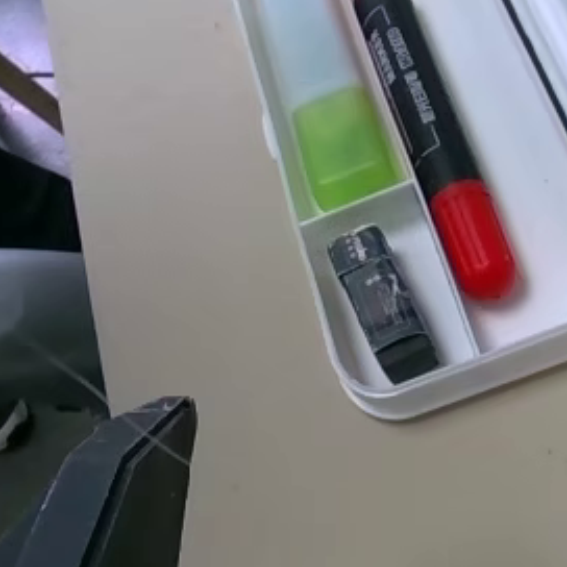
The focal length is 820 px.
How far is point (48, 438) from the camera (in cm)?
120.0
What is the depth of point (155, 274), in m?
0.269
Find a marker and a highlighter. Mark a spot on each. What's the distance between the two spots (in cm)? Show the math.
Marker: pixel (453, 186), depth ~ 23.2 cm
Highlighter: pixel (347, 155), depth ~ 24.8 cm
Gap across the image ~ 3.3 cm
Depth gap = 24.8 - 23.2 = 1.6 cm
Total distance = sqrt(gap across the image**2 + depth gap**2) = sqrt(3.3**2 + 1.6**2) = 3.7 cm
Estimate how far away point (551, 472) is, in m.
0.209
